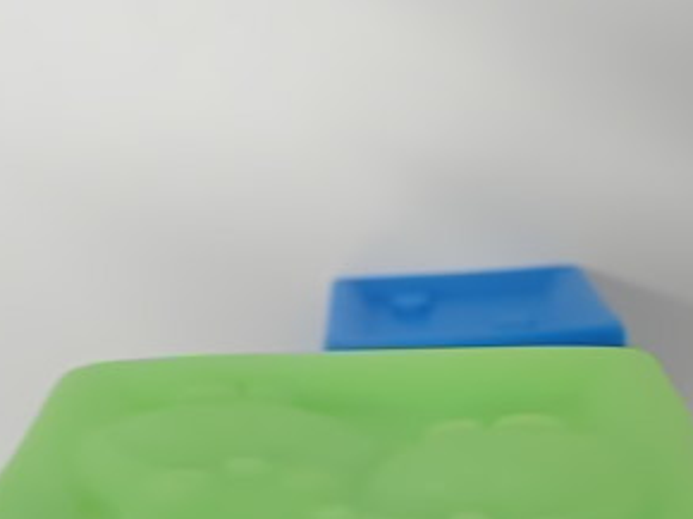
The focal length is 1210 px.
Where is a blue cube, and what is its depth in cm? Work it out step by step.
Position in the image: (536, 304)
Edges: (330, 309), (605, 305)
Size in the image = sqrt((605 - 330)^2 + (309 - 305)^2) = 275 px
Real size ≈ 5.4 cm
Distance from the camera = focal length * real size / size in the image = 1210 * 5.4 / 275 = 23.8 cm
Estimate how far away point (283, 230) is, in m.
0.257
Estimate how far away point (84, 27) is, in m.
0.246
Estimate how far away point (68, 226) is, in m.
0.257
